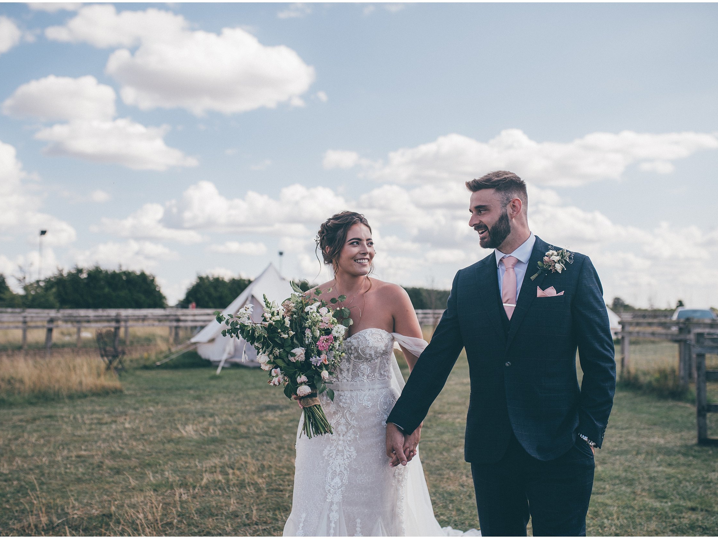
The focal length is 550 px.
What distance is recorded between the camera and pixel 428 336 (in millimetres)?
19510

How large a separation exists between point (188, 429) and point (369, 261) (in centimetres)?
585

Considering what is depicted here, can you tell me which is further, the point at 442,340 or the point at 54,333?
the point at 54,333

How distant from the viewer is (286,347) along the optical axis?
3.28m

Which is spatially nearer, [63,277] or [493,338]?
[493,338]

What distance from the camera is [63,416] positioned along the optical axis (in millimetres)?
9434

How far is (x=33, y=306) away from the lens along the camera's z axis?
25.8 metres

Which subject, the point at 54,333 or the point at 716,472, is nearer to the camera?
the point at 716,472

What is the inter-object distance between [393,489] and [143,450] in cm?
498

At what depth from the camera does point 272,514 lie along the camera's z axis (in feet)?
16.4

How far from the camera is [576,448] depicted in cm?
262

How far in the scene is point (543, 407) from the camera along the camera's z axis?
2.68 meters

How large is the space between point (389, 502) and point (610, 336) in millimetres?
1687

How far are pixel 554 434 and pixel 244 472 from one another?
443cm

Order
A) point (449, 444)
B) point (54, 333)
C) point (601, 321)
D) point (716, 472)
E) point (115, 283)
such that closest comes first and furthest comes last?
point (601, 321) < point (716, 472) < point (449, 444) < point (54, 333) < point (115, 283)

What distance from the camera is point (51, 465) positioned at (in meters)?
6.68

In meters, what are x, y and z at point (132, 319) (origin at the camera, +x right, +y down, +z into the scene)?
(-9.66, 2.15, 23.39)

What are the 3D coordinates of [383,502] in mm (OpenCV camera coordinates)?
(150, 1427, 3393)

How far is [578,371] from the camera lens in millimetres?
16591

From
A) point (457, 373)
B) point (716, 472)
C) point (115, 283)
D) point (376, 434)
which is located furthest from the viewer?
point (115, 283)

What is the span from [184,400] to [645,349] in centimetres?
1681

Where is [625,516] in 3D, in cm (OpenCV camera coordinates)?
(232, 216, 485)

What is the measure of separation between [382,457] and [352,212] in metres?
1.57
